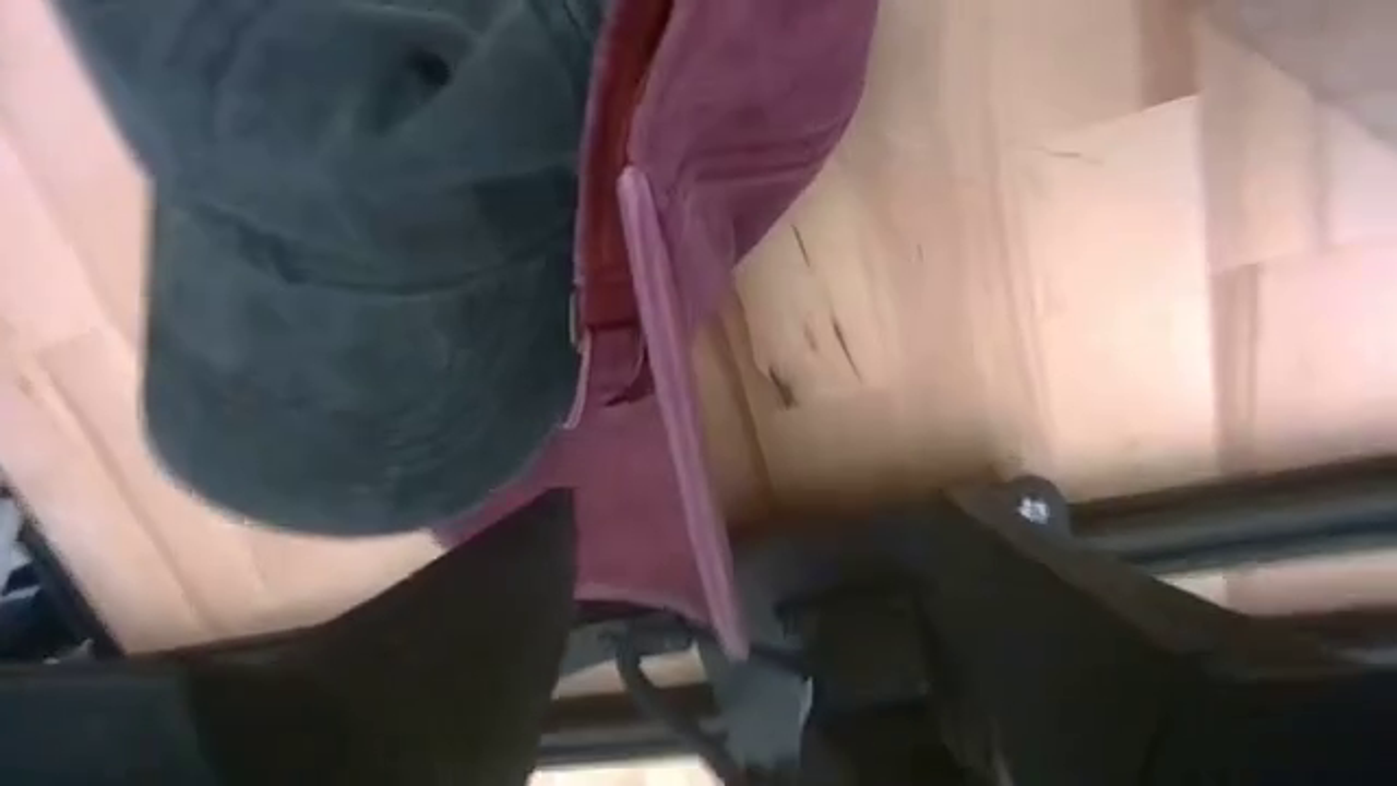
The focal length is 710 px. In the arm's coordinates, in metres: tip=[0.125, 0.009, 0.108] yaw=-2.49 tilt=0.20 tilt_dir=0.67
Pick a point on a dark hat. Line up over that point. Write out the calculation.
Dark hat: pixel (352, 132)
Going straight down, the gripper lands at: (806, 315)
Offset right in the image ≈ -0.084 m
Offset up in the image ≈ 0.056 m
Image right, in the arm's axes = (cos(yaw), sin(yaw)) = (cos(-2.49), sin(-2.49)) = (-0.795, -0.606)
Image up, in the arm's axes = (-sin(yaw), cos(yaw)) = (0.606, -0.795)
Move = offset right · image right + offset up · image up = -0.084 · (-0.795, -0.606) + 0.056 · (0.606, -0.795) = (0.101, 0.006) m
Target = tip + move = (0.125, 0.009) + (0.101, 0.006) = (0.226, 0.015) m
Distance to move = √(0.101² + 0.006²) = 0.101 m
Already lined up (within 0.02 m)? 0.101 ≥ 0.02, so no
